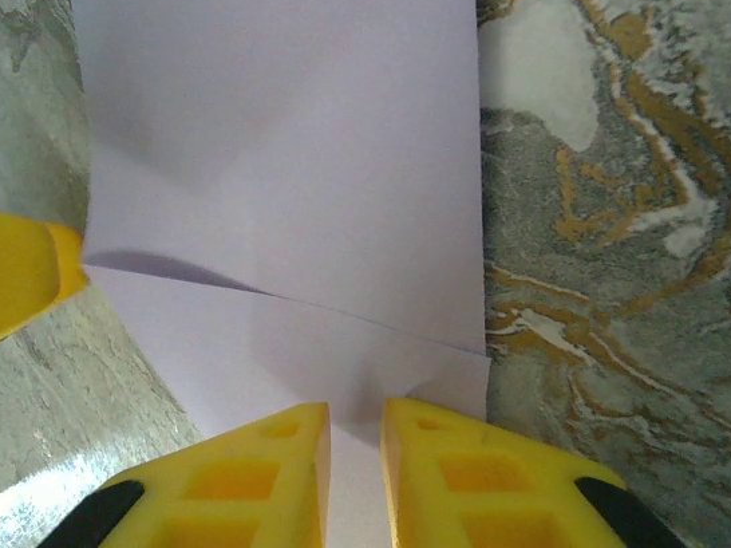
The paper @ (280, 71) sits 6 cm from the gripper's fingertips.
